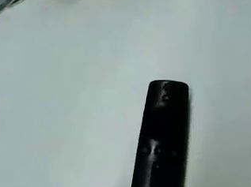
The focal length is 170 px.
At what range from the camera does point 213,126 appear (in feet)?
0.445

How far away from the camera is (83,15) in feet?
0.930

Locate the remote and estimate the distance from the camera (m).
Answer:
(158,170), 0.115 m

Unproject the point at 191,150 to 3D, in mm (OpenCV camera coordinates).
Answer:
(55, 48, 129)

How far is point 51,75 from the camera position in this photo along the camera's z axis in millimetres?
213

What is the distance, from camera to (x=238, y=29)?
202 millimetres

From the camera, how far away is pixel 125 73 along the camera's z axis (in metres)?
0.186

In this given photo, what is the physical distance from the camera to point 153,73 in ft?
0.590

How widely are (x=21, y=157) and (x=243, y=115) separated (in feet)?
0.812

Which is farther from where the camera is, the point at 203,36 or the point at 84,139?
the point at 203,36

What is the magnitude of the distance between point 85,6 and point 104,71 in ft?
0.657

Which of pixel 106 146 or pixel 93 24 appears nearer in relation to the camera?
pixel 106 146

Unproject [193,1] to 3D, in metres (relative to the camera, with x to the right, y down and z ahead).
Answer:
(0.112, -0.174, 0.256)

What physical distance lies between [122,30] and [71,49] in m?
0.078

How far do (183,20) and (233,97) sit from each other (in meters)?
0.143

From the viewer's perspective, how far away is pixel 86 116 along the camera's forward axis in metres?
0.167

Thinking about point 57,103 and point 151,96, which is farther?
point 57,103

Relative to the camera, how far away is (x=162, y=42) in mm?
204
